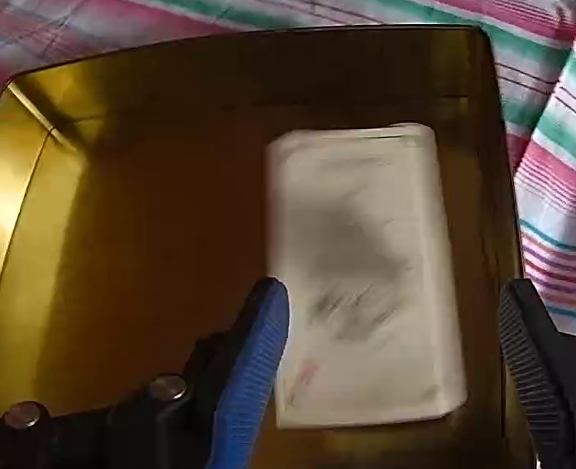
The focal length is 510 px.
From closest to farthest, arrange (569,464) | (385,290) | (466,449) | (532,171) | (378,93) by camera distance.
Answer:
1. (569,464)
2. (385,290)
3. (466,449)
4. (532,171)
5. (378,93)

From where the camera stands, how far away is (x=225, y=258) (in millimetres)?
239

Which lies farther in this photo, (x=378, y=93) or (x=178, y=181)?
(x=178, y=181)

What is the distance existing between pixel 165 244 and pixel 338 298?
121 millimetres

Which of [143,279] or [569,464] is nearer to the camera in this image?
[569,464]

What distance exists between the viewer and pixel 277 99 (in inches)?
10.07

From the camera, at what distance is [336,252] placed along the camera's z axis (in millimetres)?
166

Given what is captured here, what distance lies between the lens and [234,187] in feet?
0.828

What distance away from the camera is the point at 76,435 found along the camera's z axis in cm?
8.1

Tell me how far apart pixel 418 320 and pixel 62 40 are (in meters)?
0.345

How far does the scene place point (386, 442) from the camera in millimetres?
187

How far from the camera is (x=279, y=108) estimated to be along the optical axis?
0.851 ft

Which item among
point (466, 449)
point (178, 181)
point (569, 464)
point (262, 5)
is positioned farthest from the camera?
point (262, 5)

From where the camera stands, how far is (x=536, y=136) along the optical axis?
216mm

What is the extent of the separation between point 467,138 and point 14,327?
26.5 cm

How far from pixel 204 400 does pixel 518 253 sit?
0.110 metres

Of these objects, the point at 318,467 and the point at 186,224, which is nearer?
the point at 318,467

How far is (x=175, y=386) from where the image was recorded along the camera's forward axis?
3.42 inches

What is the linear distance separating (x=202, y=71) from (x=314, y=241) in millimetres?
126

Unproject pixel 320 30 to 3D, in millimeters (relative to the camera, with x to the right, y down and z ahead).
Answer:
(12, -89, 210)

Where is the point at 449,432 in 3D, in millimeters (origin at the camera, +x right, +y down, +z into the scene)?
(59, 79, 182)

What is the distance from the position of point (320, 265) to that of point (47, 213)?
7.75 inches

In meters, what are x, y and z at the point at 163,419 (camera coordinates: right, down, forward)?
(-0.021, 0.030, 0.078)
